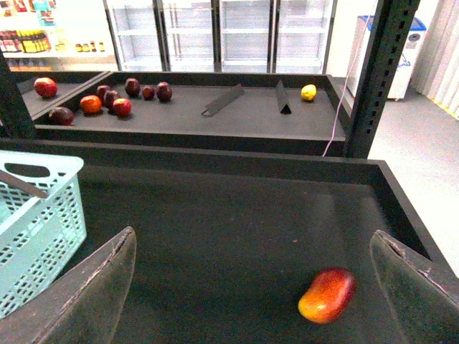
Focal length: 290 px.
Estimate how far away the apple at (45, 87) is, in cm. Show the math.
Real size ≈ 10.1 cm
Edge pixels: (45, 77), (45, 97)
Size in pixels = 97 - 77 = 20 px
Distance from the camera = focal length * real size / size in pixels = 290 * 10.1 / 20 = 146.4 cm
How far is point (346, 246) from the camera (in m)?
0.61
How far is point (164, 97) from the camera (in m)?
1.33
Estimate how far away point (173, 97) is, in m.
1.38
